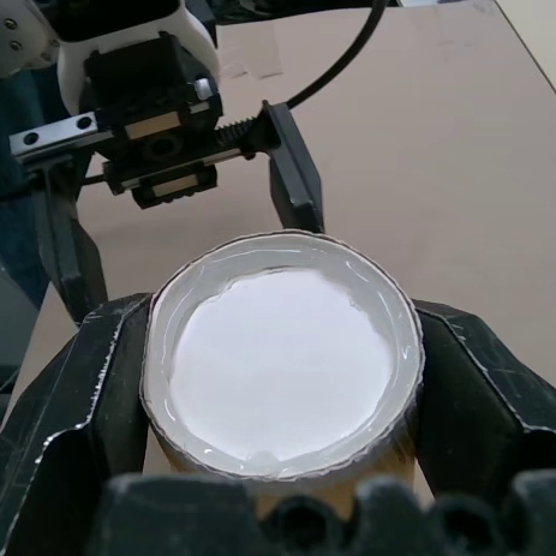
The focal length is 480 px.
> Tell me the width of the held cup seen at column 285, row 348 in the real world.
4.9 cm
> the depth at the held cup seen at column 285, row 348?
8.9 cm
